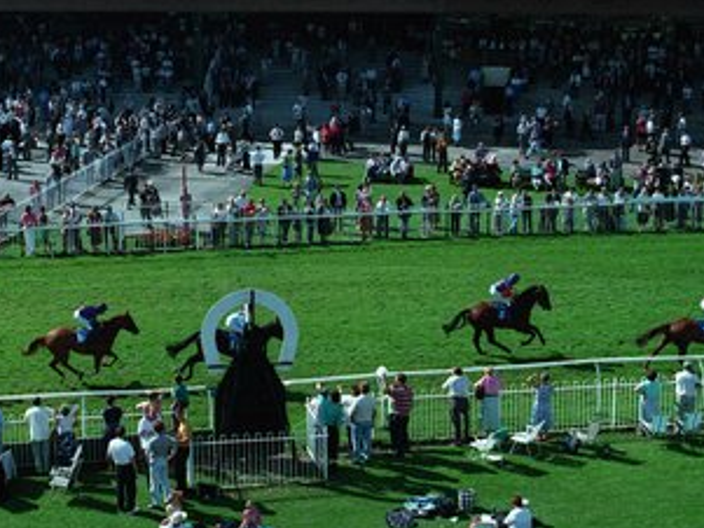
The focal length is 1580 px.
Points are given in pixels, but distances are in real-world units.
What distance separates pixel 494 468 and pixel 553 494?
3.93 ft

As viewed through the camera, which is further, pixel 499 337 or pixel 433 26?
pixel 433 26

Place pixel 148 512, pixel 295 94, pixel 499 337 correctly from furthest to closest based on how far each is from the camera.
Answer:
1. pixel 295 94
2. pixel 499 337
3. pixel 148 512

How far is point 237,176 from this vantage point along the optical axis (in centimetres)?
4359

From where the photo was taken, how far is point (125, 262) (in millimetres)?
33795

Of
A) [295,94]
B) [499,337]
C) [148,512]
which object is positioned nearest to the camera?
[148,512]

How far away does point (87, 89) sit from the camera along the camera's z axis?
5161 cm

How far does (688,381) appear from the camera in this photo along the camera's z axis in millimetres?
22870

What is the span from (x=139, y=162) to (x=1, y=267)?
11.8 m

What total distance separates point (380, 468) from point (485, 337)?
6.92 metres

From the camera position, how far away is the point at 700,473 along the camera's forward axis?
21.7 meters

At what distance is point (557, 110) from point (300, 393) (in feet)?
85.7

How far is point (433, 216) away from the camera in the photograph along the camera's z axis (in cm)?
3605

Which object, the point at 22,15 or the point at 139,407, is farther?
the point at 22,15

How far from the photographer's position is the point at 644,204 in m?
36.2

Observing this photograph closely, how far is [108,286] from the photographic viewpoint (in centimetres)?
3162

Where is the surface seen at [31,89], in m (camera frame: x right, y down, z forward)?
(-10.83, -5.91, 52.95)

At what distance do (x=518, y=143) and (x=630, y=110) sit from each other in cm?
364

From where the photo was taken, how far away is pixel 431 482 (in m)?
21.4

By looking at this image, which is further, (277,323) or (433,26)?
(433,26)

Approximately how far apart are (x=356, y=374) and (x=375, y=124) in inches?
943

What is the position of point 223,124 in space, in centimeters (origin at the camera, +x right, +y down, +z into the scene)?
(-378, -410, 4647)

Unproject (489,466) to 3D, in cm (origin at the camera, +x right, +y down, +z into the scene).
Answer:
(188, 278, 2204)
